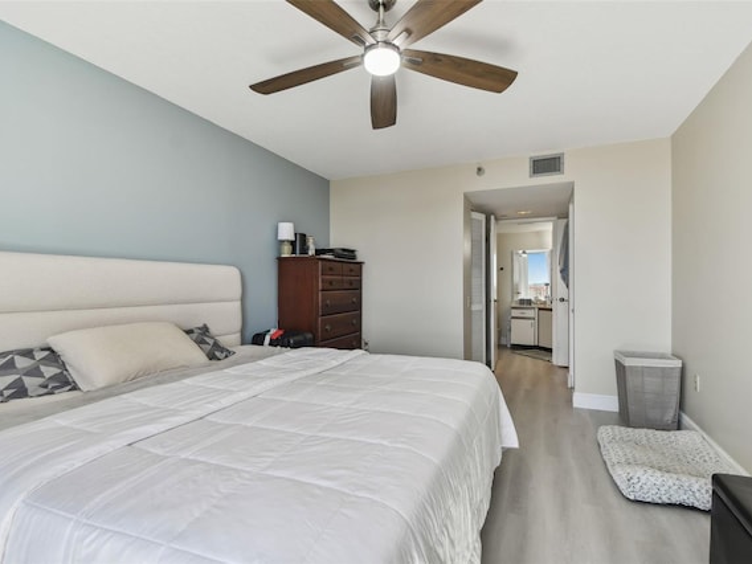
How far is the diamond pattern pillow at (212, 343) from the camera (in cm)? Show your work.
Endpoints: (192, 327), (225, 359)
True span ≈ 31.3 cm
Span in the image = sqrt((225 - 192)^2 + (359 - 327)^2) = 46 px
Focal length ≈ 360 px
Distance = focal length * true span / span in the image = 360 * 31.3 / 46 = 245.0 cm
